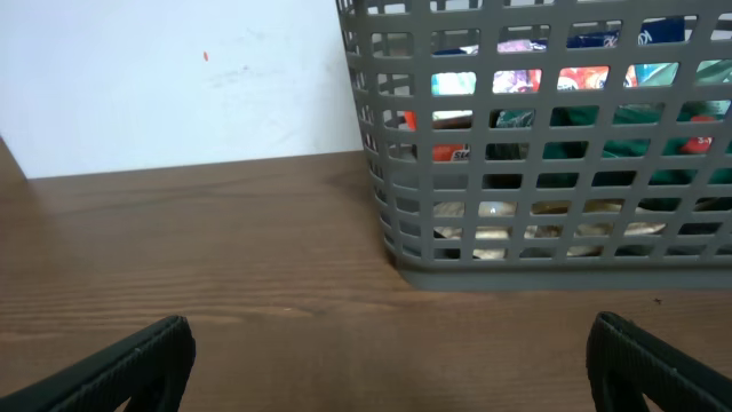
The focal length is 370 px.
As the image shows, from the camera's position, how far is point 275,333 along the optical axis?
30.9 centimetres

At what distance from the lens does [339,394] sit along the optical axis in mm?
260

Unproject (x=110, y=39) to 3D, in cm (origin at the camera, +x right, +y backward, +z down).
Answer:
(-36.6, -52.0, -23.6)

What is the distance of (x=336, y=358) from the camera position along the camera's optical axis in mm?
285

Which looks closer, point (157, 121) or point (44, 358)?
point (44, 358)

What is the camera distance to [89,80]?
547 millimetres

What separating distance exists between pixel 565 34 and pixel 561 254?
17.4cm

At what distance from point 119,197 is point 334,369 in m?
0.45

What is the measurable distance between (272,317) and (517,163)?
0.772ft

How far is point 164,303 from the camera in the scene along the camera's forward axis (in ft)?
1.14

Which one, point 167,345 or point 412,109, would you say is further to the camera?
point 412,109

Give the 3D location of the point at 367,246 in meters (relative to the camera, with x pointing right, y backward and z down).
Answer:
(-0.001, -0.402, 0.043)

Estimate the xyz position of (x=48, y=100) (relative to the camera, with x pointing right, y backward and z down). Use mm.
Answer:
(-488, -559, -161)

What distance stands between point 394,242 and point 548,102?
168mm

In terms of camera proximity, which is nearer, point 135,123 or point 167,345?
point 167,345

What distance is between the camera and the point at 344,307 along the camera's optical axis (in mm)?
329

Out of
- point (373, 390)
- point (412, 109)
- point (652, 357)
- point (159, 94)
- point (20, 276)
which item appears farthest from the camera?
point (159, 94)

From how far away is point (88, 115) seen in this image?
22.58 inches

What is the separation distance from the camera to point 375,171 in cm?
29.1

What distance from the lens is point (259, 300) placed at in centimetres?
34.3

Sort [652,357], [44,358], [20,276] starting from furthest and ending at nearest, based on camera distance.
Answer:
1. [20,276]
2. [44,358]
3. [652,357]

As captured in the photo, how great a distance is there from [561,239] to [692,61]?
0.14 metres

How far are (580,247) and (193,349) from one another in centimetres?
30.5
